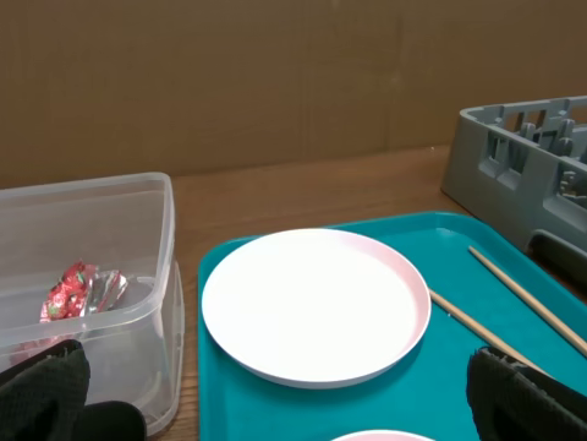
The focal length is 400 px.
Q: What distance separates the surface at (296,177) from the camera? Roughly is fine.
A: Maybe 58 cm.
Q: what is distance of the surface at (471,292) to the camera
Roughly is fine.
A: It's roughly 35 cm from the lens.
Q: depth of the surface at (400,355)
Roughly is fine.
A: That's 27 cm.
Q: Where along the depth axis is the surface at (104,390), counting from the camera? Roughly is fine.
A: Close to 22 cm.
Q: camera to the surface at (208,170) distance pls
Roughly is fine.
A: Close to 61 cm.
Q: Quick one: depth of the surface at (368,44)? Roughly is fine.
A: It's 57 cm away.
